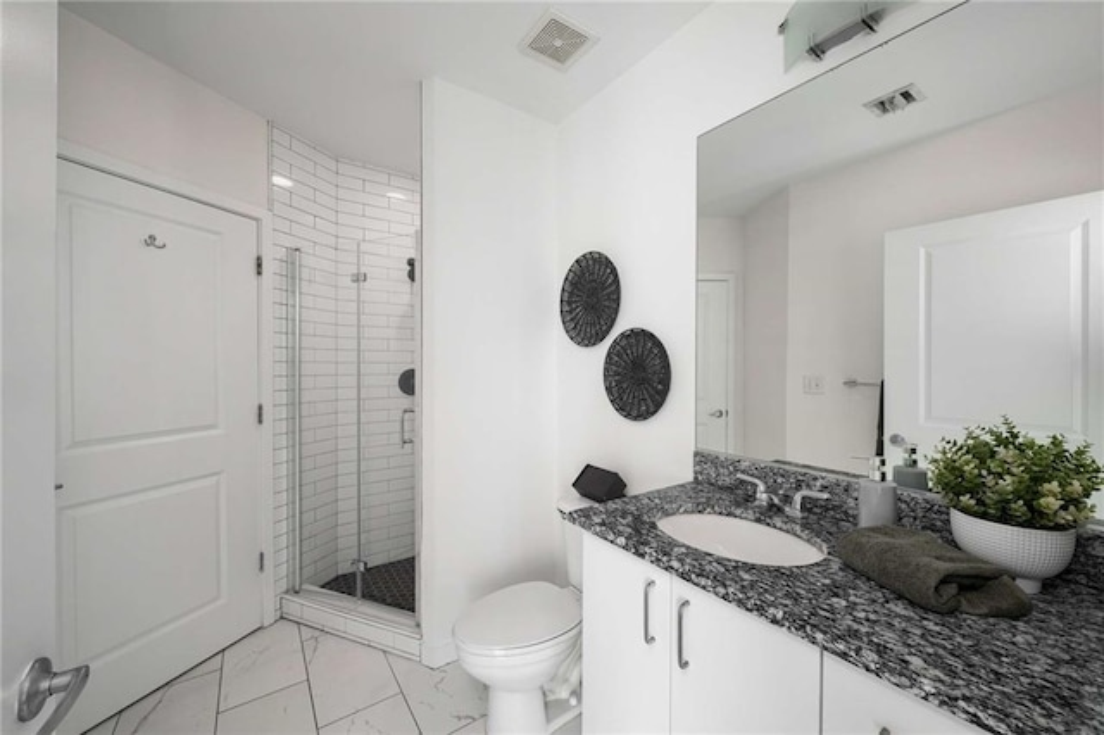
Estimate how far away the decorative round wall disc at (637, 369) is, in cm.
187.8
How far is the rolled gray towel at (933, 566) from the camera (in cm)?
78.8
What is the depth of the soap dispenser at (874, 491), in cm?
111.5
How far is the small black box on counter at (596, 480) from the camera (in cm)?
187.3
